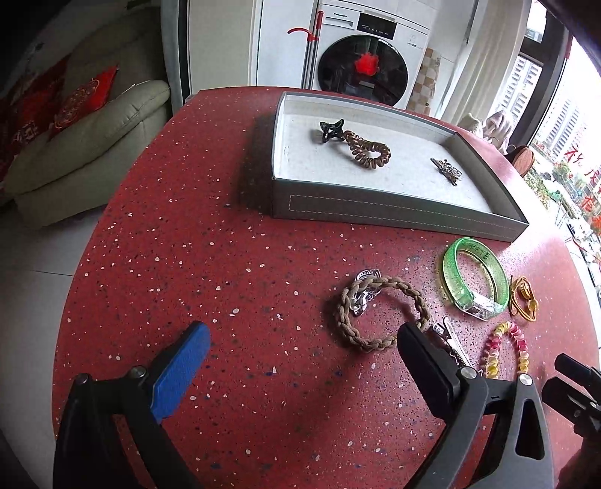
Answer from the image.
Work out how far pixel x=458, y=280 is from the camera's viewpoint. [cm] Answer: Somewhere near 14.2 centimeters.
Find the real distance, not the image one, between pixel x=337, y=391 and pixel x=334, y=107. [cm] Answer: Straight line: 32.6 centimeters.
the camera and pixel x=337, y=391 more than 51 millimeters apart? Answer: yep
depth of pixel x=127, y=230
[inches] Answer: Pixel x=127, y=230 sits about 6.0 inches away.
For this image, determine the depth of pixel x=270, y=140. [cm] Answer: Roughly 23.6 centimeters from the viewpoint.
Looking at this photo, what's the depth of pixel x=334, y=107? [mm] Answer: Pixel x=334, y=107 sits about 272 millimeters away.
